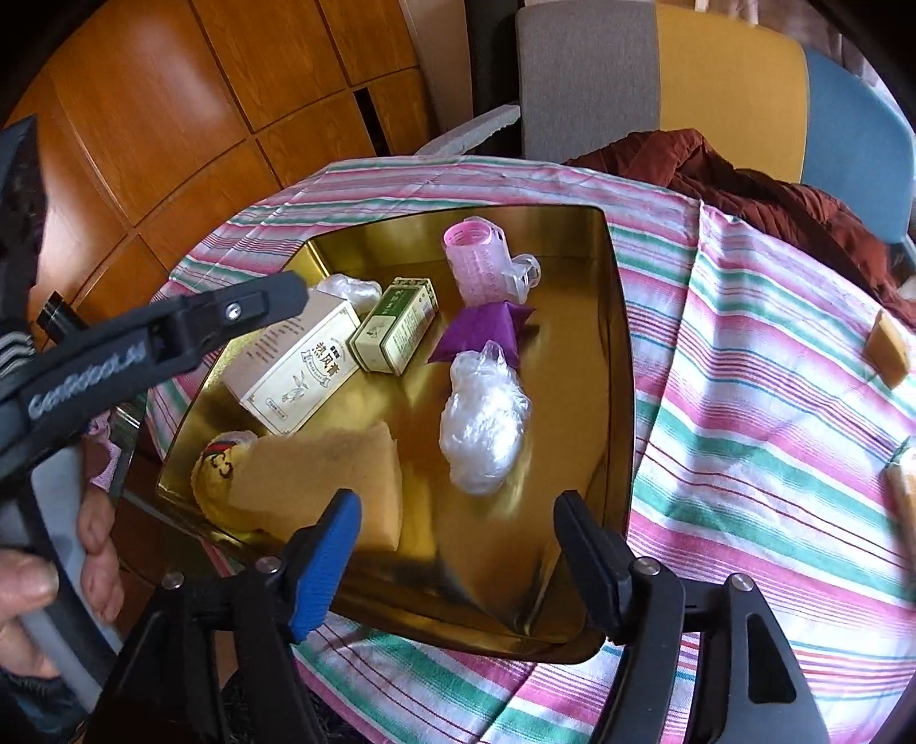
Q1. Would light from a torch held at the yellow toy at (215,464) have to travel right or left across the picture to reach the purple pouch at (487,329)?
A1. Right

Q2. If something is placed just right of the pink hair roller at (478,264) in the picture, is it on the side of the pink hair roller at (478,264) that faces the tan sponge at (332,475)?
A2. No

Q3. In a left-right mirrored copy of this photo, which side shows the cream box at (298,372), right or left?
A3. Right

